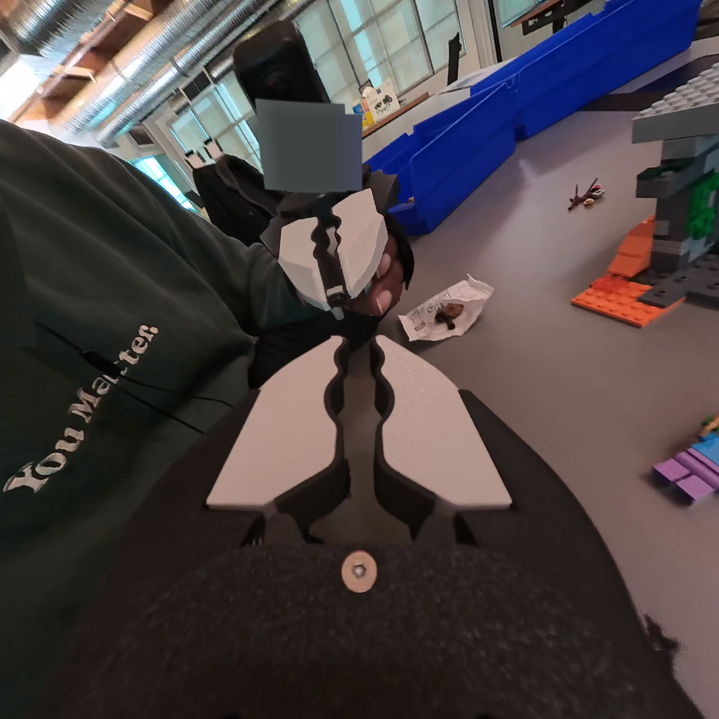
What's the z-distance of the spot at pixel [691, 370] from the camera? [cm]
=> 16cm.
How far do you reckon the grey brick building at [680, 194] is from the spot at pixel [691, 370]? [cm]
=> 10cm.
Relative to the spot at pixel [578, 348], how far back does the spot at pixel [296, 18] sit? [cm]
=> 458cm.
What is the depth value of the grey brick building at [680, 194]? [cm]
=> 17cm.
